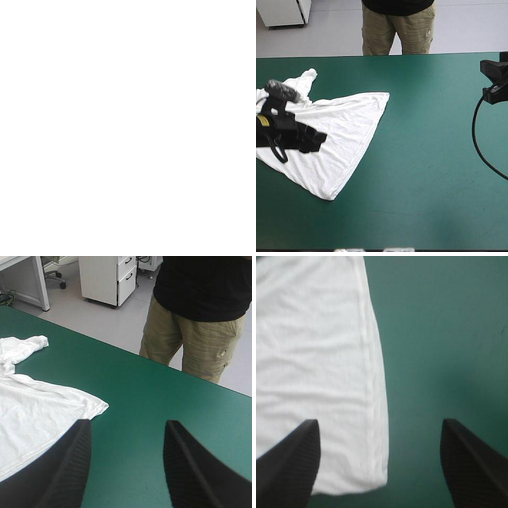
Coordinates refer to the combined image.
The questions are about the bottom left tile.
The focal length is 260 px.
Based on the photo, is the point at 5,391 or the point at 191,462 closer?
the point at 191,462

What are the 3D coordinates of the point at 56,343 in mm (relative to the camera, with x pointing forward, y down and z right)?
(856, -128, -232)

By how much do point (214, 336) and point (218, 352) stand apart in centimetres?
7.3

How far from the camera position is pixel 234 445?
0.612m

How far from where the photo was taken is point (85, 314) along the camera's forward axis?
2.443m

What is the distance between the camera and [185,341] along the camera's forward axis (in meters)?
0.956

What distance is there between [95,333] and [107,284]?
19.72 inches

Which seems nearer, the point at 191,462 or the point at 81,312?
the point at 191,462

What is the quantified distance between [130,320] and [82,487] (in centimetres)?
235.5

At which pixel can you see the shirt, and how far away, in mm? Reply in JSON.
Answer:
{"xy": [5, 414], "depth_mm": 651}

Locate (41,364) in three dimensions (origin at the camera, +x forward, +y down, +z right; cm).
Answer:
(78.3, -5.3, -25.6)

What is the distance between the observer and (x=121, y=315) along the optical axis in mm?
2440

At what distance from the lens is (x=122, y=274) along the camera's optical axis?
2.294m

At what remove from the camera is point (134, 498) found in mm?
527

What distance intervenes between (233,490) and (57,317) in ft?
8.229

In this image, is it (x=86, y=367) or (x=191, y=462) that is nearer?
(x=191, y=462)

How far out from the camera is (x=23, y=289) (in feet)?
8.152

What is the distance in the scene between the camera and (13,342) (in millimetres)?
831
